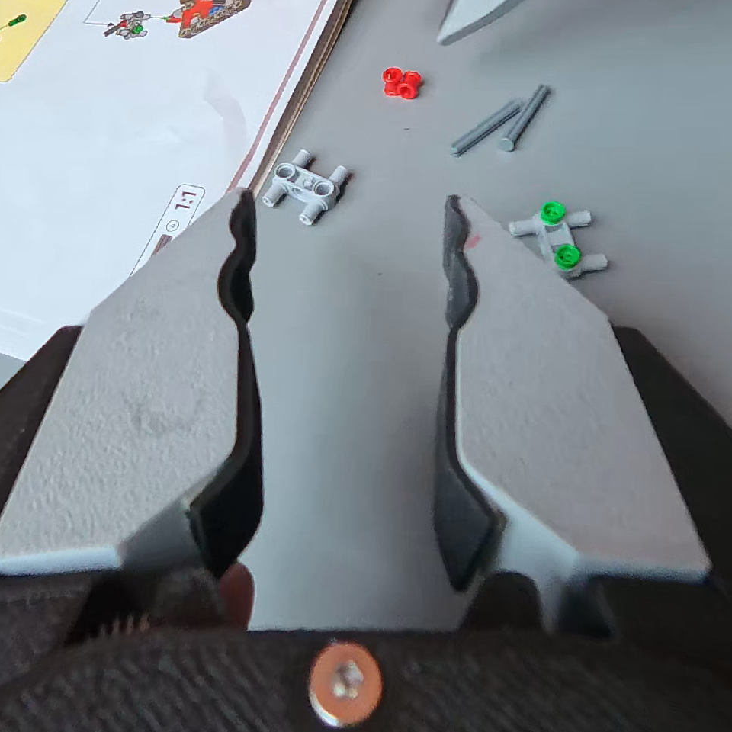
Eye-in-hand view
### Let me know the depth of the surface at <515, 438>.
7.9 cm

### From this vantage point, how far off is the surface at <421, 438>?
17.4 cm

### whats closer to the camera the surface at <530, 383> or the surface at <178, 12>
the surface at <530, 383>

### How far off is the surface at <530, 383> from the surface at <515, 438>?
1.0 cm

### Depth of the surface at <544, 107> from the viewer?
20.9 cm

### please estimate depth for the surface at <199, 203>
20.4 cm

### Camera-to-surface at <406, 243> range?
19.6 cm

